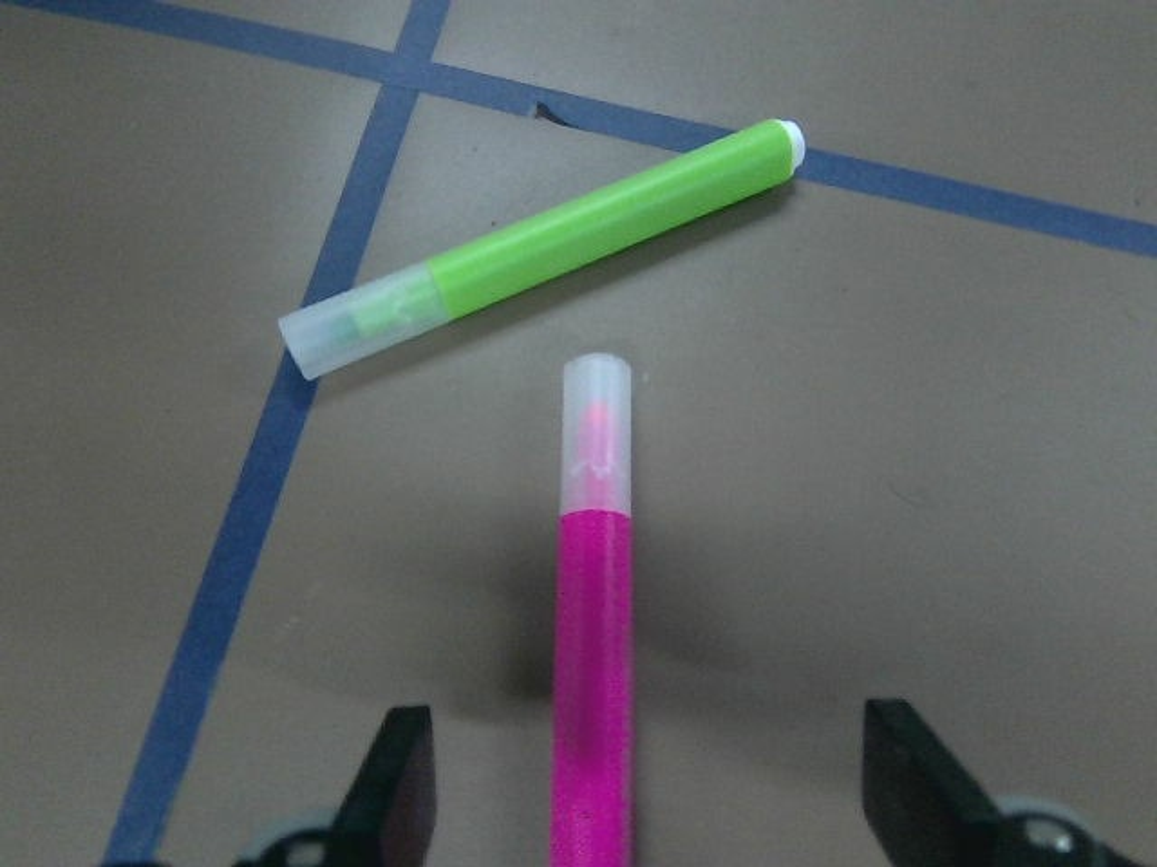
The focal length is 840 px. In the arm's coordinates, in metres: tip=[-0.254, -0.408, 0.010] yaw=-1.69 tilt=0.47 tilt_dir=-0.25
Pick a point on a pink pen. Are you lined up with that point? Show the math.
Pink pen: at (592, 609)
Where the gripper would land: (638, 736)
Error right in the picture ≈ -0.010 m
Error up in the picture ≈ 0.025 m
Picture right, in the arm's axes = (cos(yaw), sin(yaw)) = (cos(-1.69), sin(-1.69)) = (-0.119, -0.993)
Picture up, in the arm's axes = (-sin(yaw), cos(yaw)) = (0.993, -0.119)
Move = error right × picture right + error up × picture up = -0.010 × (-0.119, -0.993) + 0.025 × (0.993, -0.119) = (0.026, 0.007) m
Target = tip + move = (-0.254, -0.408) + (0.026, 0.007) = (-0.228, -0.401) m
Distance to move = √(0.026² + 0.007²) = 0.027 m
Lined up (within 0.02 m)? 0.027 ≥ 0.02, so no
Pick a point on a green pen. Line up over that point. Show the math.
Green pen: at (460, 280)
Where the gripper would land: (638, 736)
Error right in the picture ≈ -0.038 m
Error up in the picture ≈ 0.098 m
Picture right, in the arm's axes = (cos(yaw), sin(yaw)) = (cos(-1.69), sin(-1.69)) = (-0.119, -0.993)
Picture up, in the arm's axes = (-sin(yaw), cos(yaw)) = (0.993, -0.119)
Move = error right × picture right + error up × picture up = -0.038 × (-0.119, -0.993) + 0.098 × (0.993, -0.119) = (0.102, 0.026) m
Target = tip + move = (-0.254, -0.408) + (0.102, 0.026) = (-0.152, -0.382) m
Distance to move = √(0.102² + 0.026²) = 0.105 m
Lined up before moving (within 0.02 m)? 0.105 ≥ 0.02, so no
